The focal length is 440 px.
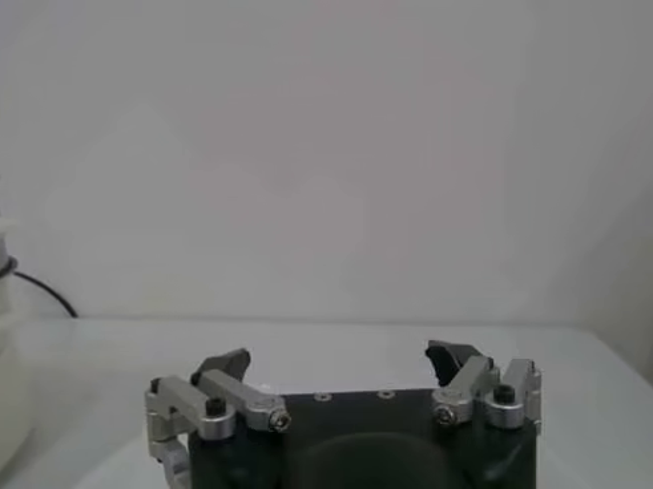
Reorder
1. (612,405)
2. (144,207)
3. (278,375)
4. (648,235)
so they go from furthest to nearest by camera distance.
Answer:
(144,207)
(648,235)
(278,375)
(612,405)

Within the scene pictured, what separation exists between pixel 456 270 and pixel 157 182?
1.342ft

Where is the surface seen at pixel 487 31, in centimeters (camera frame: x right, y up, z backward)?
(17.4, 23.1, -47.9)

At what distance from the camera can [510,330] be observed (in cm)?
55.6

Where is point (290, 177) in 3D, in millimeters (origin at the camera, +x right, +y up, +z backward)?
(-46, 84, -554)

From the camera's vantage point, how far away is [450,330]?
0.56 m

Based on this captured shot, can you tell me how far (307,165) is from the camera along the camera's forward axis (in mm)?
546

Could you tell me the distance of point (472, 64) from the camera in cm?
49.0

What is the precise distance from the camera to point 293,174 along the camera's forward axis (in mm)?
552

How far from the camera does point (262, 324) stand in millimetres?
608

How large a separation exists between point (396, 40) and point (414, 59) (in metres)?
0.03

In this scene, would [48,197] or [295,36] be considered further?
[48,197]

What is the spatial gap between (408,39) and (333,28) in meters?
0.09

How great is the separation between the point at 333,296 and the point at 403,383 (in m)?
0.18

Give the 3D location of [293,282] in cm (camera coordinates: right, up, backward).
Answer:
(-4.5, -5.2, -59.3)

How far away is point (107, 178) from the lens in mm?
596

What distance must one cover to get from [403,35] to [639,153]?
11.50 inches

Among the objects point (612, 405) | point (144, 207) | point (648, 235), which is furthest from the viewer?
point (144, 207)

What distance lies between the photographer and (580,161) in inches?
19.76

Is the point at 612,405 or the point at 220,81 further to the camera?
the point at 220,81

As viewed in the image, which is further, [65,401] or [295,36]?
[295,36]

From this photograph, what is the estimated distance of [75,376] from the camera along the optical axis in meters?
0.47

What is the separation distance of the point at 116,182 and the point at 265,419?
54.8 cm
